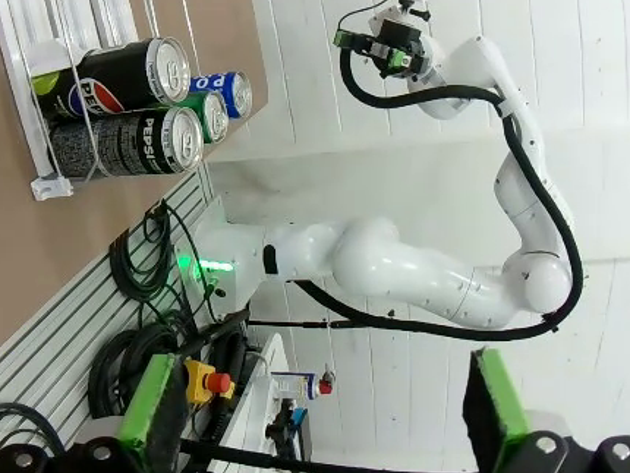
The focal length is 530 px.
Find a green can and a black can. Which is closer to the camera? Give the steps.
Green can: at (208, 106), depth ≈ 48.9 cm
Black can: at (147, 142), depth ≈ 41.7 cm
Comparison: 41.7 < 48.9
Closer: black can
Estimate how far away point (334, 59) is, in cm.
187.5
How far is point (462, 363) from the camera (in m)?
2.18
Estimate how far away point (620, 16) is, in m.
1.45
